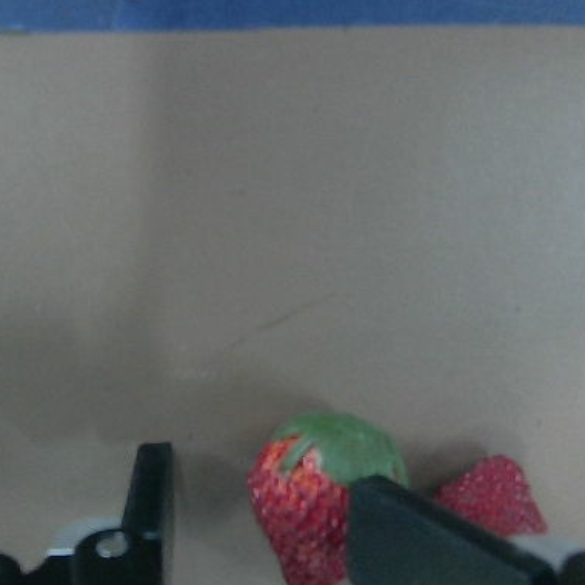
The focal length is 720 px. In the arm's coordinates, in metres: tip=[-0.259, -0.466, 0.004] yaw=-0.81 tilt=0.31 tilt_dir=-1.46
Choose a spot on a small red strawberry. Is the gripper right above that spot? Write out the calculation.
Small red strawberry: pixel (319, 453)
Spot straight below the gripper: (262, 488)
Gap right in the image ≈ 0.008 m
Gap up in the image ≈ 0.014 m
Image right, in the arm's axes = (cos(yaw), sin(yaw)) = (cos(-0.81), sin(-0.81)) = (0.689, -0.724)
Image up, in the arm's axes = (-sin(yaw), cos(yaw)) = (0.724, 0.689)
Move = gap right × image right + gap up × image up = 0.008 × (0.689, -0.724) + 0.014 × (0.724, 0.689) = (0.016, 0.004) m
Target = tip + move = (-0.259, -0.466) + (0.016, 0.004) = (-0.243, -0.462) m
Length of the move = √(0.016² + 0.004²) = 0.016 m
Lined up (within 0.02 m)? 0.016 < 0.02, so yes
